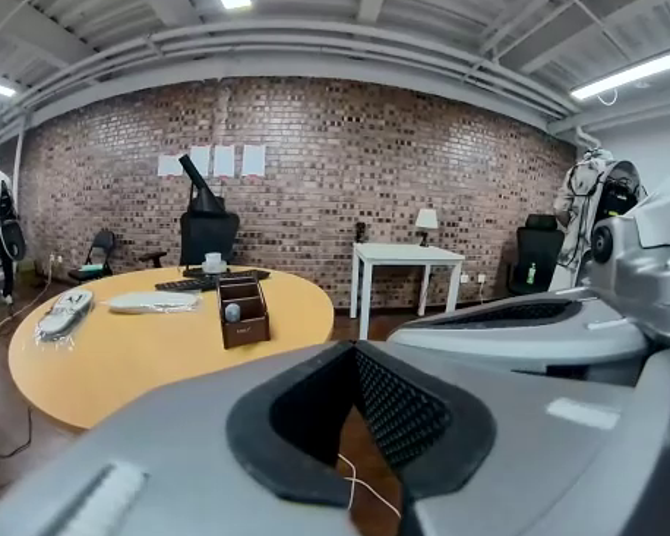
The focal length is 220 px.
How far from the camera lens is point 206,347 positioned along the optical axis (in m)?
0.451

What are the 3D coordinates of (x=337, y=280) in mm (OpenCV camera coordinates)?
(21, 126, 2217)

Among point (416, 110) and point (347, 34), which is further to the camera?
point (416, 110)

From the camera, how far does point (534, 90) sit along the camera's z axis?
4.671 feet

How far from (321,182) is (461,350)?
2081 millimetres

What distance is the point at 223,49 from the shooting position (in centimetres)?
132.2

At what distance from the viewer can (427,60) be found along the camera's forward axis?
55.00 inches

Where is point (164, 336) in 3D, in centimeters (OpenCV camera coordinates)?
(-40.9, 17.4, 46.4)

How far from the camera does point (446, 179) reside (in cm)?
204.5

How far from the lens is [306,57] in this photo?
1.625m

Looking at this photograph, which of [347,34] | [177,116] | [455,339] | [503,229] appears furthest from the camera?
[503,229]

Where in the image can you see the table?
(103, 362)

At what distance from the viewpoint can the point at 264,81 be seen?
1.674 meters

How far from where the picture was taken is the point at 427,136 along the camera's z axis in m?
1.920

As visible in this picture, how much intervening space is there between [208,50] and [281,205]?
1.700 meters

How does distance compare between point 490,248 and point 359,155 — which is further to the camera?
point 490,248

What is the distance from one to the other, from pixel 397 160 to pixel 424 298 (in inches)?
57.76

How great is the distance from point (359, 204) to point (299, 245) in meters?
0.703
